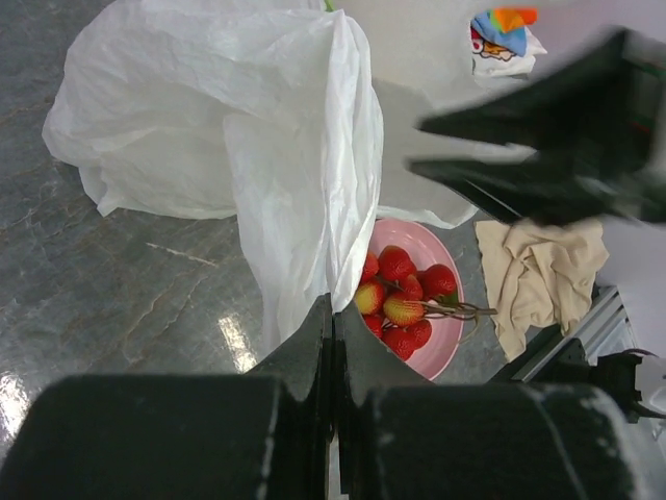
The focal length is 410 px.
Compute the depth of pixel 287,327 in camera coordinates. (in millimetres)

153 millimetres

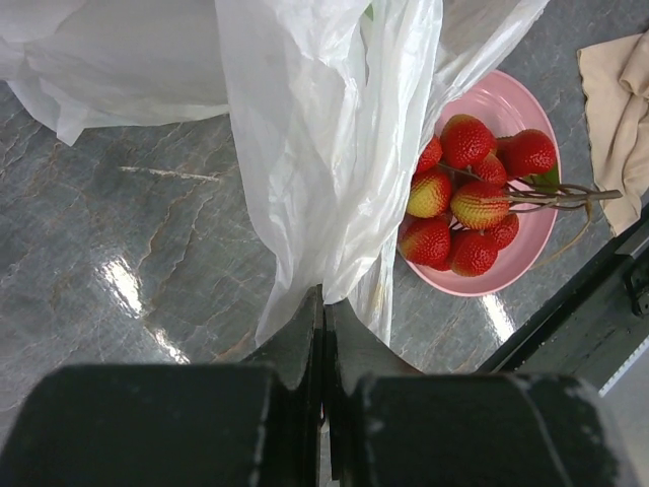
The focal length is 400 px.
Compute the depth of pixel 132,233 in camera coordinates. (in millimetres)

271 millimetres

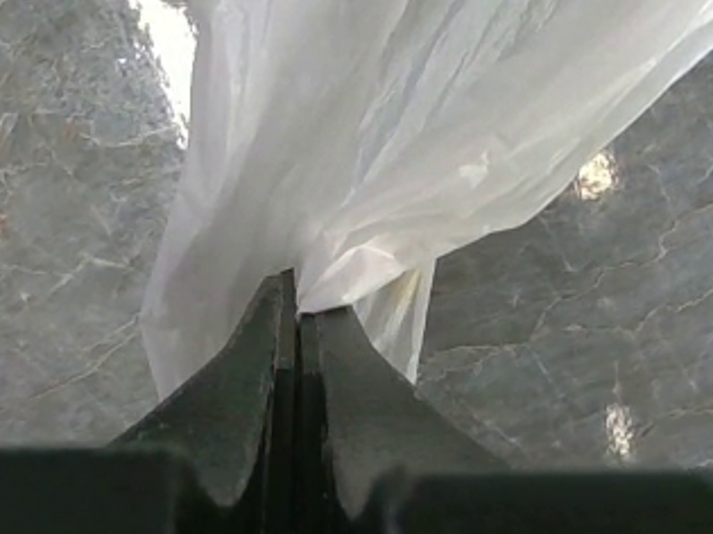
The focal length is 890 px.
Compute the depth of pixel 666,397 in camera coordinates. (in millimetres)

351 millimetres

